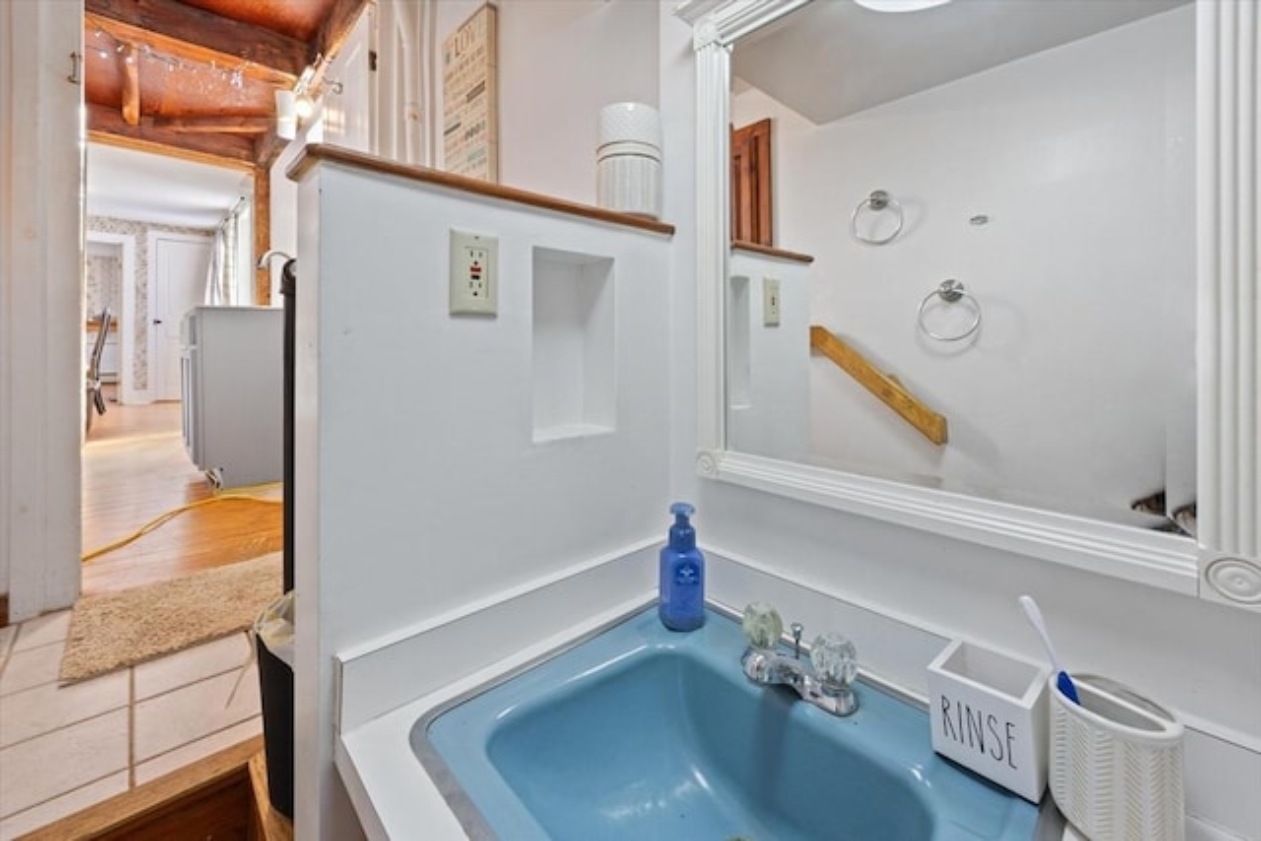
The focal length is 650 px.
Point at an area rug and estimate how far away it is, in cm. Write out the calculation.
Location: (166, 617)
Edges: (62, 658), (282, 574)
Size in the image = √((282 − 62)² + (658 − 574)²) = 235 px
Real size ≈ 57.0 cm
Depth = focal length × real size / size in the image = 650 × 57.0 / 235 = 157.7 cm
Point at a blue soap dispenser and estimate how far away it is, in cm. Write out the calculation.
Location: (682, 576)
Edges: (682, 503), (682, 629)
Size in the image = 629 − 503 = 126 px
Real size ≈ 19.7 cm
Depth = focal length × real size / size in the image = 650 × 19.7 / 126 = 101.6 cm
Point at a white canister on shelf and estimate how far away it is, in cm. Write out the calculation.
Location: (629, 160)
Edges: (627, 103), (633, 213)
Size in the image = √((633 − 627)² + (213 − 103)²) = 110 px
Real size ≈ 18.5 cm
Depth = focal length × real size / size in the image = 650 × 18.5 / 110 = 109.3 cm
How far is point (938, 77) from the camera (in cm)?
86.6
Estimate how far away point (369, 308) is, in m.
0.777
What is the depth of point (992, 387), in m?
0.824
